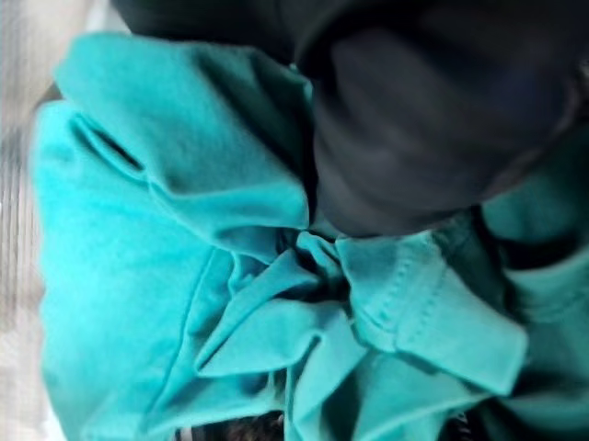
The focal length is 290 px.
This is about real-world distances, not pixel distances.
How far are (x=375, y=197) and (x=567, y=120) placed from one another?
47 millimetres

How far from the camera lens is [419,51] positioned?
0.197 ft

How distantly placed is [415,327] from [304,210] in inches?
1.87

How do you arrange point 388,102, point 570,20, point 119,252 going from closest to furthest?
point 570,20
point 388,102
point 119,252

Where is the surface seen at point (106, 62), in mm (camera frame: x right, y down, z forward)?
(-55, -50, 81)

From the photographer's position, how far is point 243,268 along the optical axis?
0.326 feet

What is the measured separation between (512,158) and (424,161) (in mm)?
21

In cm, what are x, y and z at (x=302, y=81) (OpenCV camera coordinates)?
(0.0, -4.9, 9.0)

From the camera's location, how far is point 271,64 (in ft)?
0.295

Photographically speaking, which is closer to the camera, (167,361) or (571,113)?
(571,113)

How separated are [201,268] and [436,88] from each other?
88mm

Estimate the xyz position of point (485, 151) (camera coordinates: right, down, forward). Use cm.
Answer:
(4.5, -2.1, 7.0)

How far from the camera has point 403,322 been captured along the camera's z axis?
83 mm

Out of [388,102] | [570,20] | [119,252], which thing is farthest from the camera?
[119,252]

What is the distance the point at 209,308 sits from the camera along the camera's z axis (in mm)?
103

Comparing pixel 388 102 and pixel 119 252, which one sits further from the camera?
pixel 119 252

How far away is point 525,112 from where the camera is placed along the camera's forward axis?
0.206 ft

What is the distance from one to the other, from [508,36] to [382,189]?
0.043 meters

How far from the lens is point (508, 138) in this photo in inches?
2.64

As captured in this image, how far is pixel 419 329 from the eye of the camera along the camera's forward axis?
83mm

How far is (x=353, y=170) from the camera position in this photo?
0.086 m
